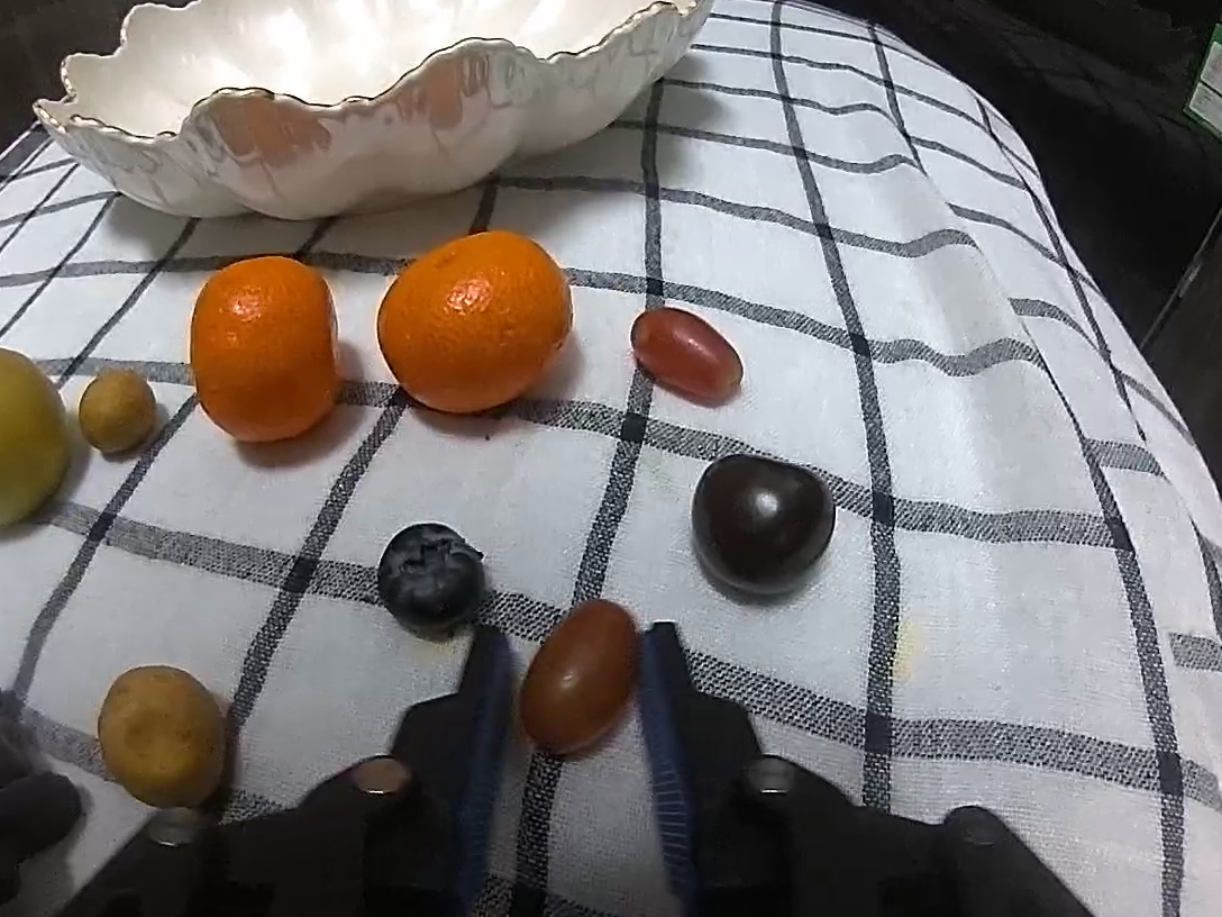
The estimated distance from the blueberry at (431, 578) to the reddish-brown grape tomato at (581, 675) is 3.5 centimetres.
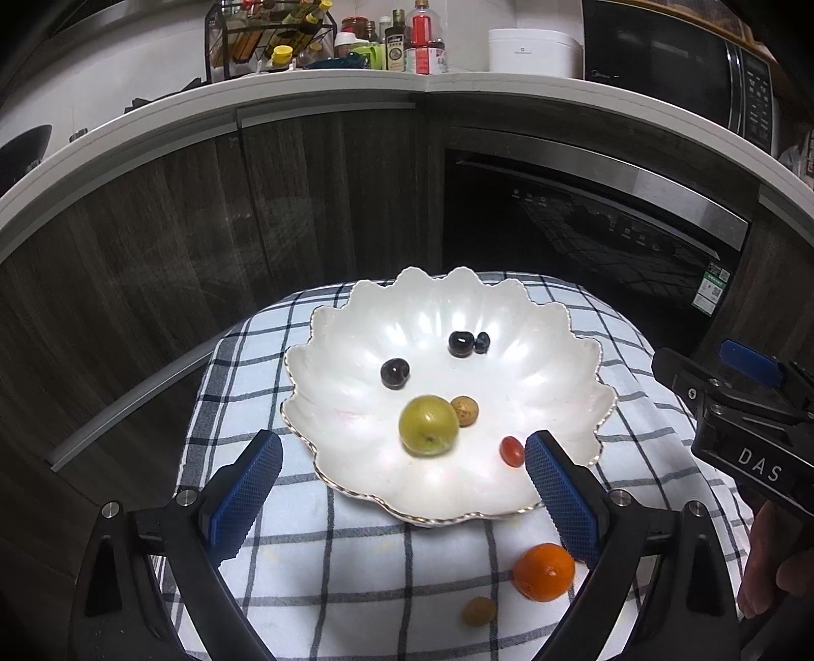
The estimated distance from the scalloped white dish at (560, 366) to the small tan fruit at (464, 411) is 11.6 centimetres.
